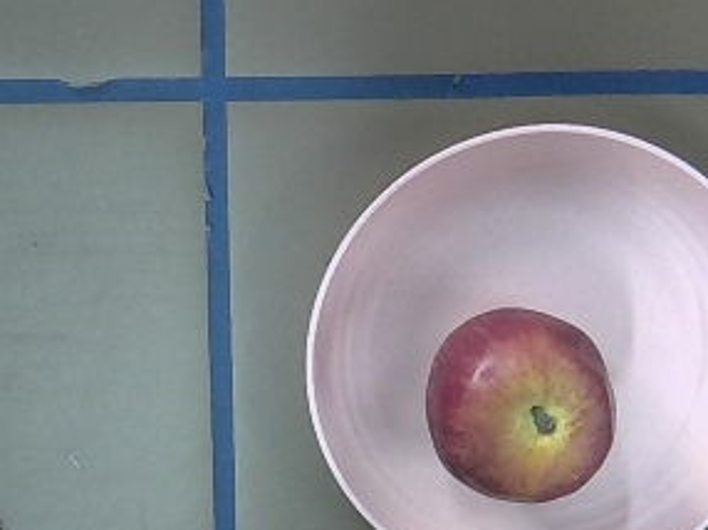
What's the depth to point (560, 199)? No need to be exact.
0.48 m.
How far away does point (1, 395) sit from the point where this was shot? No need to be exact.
0.50 m, roughly.
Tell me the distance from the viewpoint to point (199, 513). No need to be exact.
I'd estimate 0.51 m.
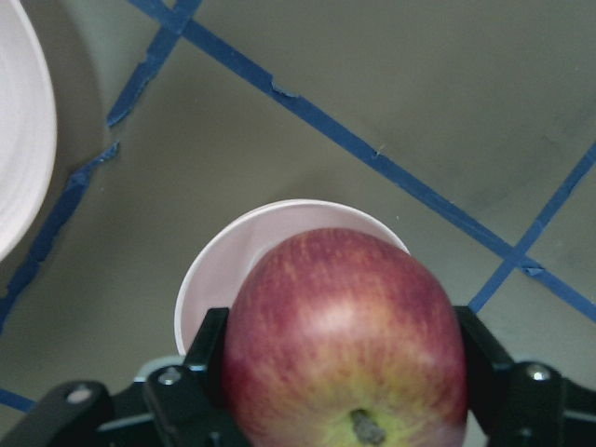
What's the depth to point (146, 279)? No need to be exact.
0.25 m.
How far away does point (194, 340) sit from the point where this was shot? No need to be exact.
0.13 m, roughly.
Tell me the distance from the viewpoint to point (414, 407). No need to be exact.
I'd estimate 0.11 m.
